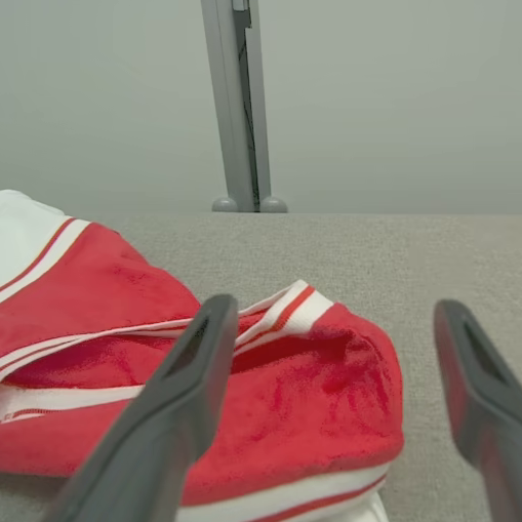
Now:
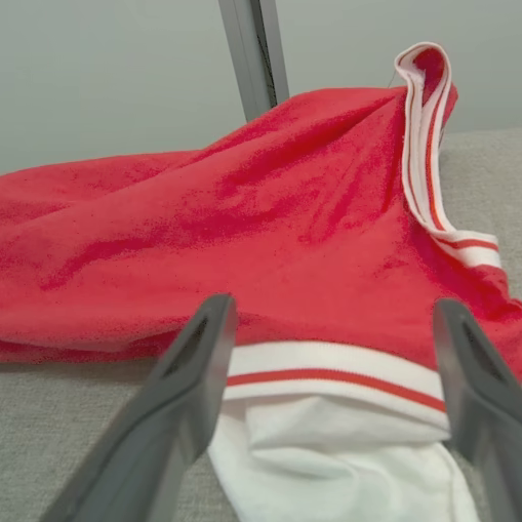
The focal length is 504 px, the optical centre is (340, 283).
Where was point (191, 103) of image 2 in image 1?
[175, 158]
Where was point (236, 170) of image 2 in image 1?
moved
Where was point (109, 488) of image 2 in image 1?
on the gripper
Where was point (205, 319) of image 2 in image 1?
on the gripper
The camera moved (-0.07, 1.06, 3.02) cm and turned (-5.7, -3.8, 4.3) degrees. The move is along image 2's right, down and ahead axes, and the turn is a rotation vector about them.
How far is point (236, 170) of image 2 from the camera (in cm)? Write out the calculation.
Match in image 1: it moved, so can't triangulate
Depth by eye ≈ 28.2 cm
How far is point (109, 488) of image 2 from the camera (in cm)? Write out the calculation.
Match in image 1: it moves with the camera, so can't triangulate
Depth by eye ≈ 6.5 cm
